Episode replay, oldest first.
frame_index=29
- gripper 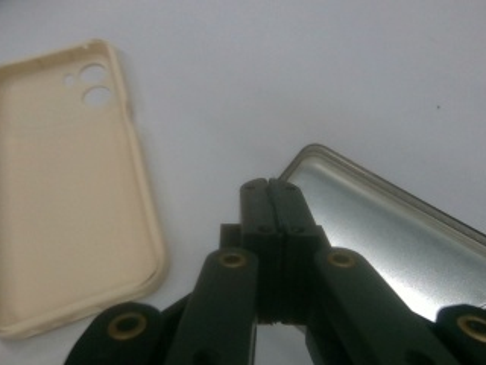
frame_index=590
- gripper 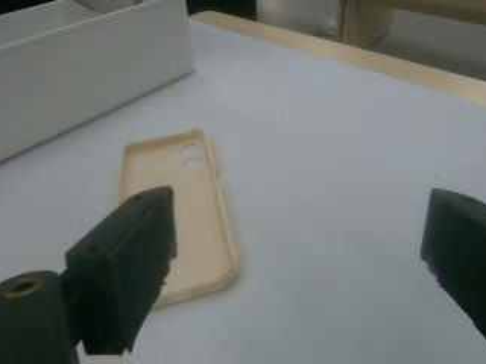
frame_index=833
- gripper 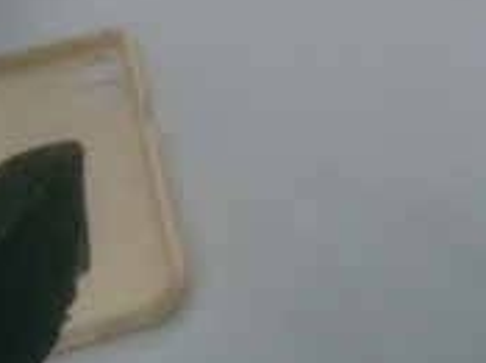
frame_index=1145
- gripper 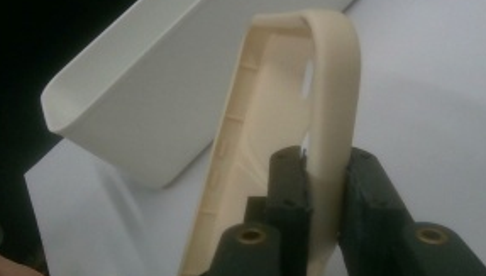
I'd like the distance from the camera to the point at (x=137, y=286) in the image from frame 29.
14.7cm
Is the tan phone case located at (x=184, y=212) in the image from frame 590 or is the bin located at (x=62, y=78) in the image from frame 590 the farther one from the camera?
The bin
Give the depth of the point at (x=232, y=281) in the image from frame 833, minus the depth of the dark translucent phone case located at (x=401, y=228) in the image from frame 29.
6.0cm
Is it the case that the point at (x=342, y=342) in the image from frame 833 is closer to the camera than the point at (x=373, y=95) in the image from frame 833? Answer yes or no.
Yes
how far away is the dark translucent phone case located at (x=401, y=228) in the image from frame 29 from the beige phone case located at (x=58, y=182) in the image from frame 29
17.6cm
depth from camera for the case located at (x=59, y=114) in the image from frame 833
28.3cm
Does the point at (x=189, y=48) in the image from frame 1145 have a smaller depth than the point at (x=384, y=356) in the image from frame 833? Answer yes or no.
No
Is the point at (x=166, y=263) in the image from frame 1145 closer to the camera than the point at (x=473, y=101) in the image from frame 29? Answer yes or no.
No
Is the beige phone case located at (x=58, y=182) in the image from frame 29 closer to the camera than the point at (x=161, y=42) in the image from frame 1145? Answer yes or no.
Yes
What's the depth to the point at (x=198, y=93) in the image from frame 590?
38.8cm
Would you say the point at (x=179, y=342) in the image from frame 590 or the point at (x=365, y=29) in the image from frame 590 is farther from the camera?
The point at (x=365, y=29) in the image from frame 590
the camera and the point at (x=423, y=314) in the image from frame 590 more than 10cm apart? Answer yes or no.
Yes
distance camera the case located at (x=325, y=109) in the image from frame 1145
8.4cm
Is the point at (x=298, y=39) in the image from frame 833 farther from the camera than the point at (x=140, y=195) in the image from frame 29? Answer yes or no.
Yes
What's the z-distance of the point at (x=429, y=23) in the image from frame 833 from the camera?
30.2cm
